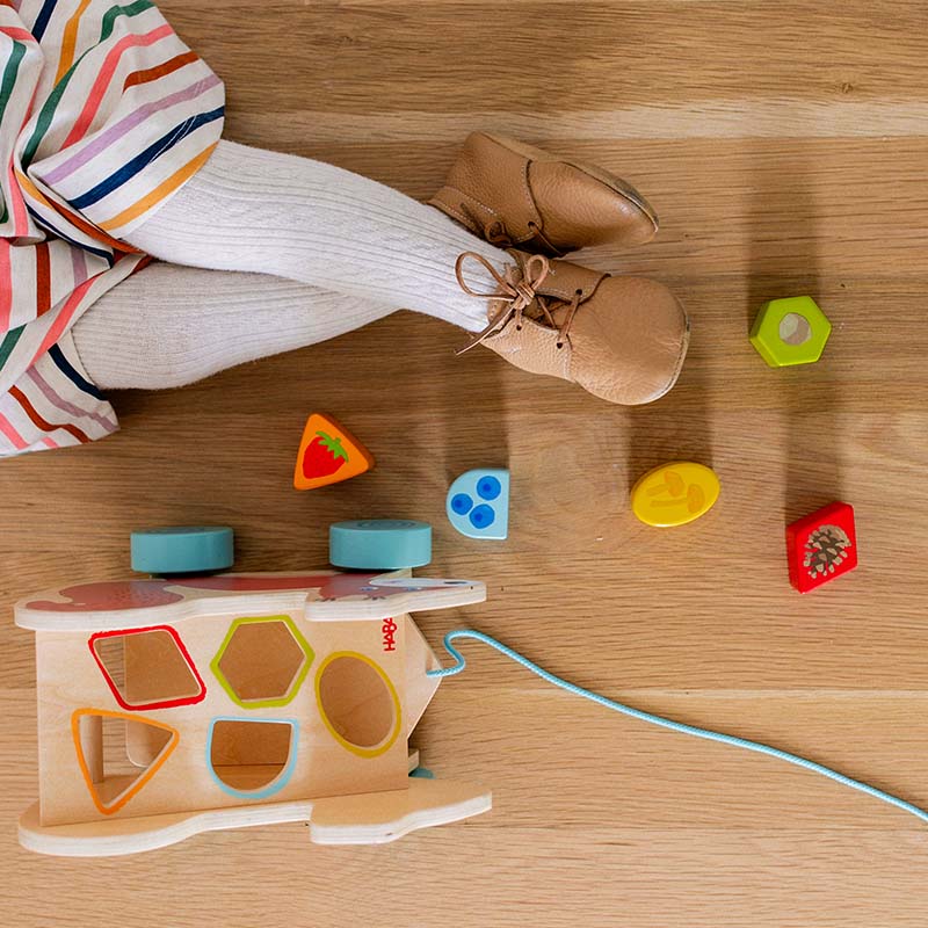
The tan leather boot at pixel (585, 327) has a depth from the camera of 65.8 cm.
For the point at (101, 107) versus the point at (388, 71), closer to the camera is the point at (101, 107).
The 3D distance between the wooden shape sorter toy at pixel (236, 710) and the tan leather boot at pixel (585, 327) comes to 25.2 cm.
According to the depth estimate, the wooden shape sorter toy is 63.3 cm from the camera.
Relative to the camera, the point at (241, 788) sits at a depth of 64.1 cm.
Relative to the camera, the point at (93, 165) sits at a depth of 60.4 cm.
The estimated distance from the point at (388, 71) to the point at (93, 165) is 18.5 cm.
